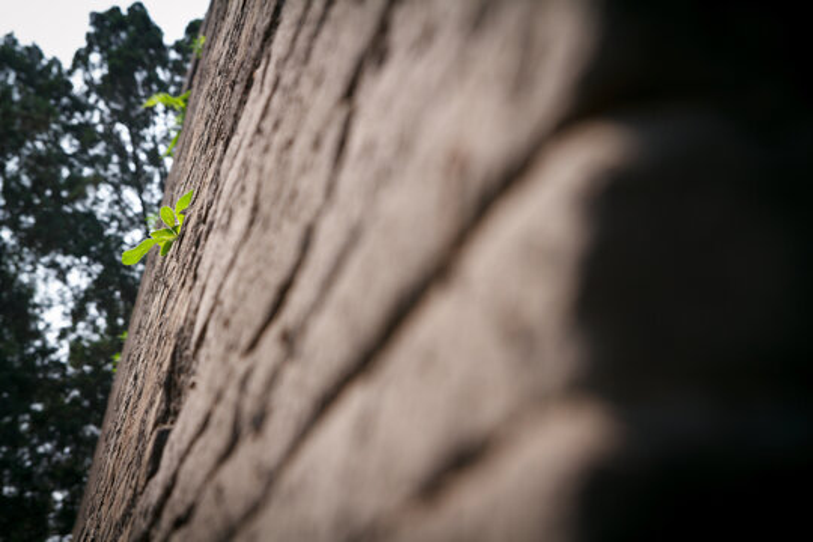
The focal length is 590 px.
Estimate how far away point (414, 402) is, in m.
0.161
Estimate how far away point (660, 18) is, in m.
0.142
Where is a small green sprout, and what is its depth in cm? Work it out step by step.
Pixel: (161, 234)
Endpoints: (131, 264), (193, 190)
Span in pixels = sqrt((193 - 131)^2 + (264 - 190)^2) = 97 px
True span: about 7.5 cm
Distance from the camera = focal length * true span / span in pixels = 590 * 7.5 / 97 = 45.6 cm
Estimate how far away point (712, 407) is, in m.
0.134
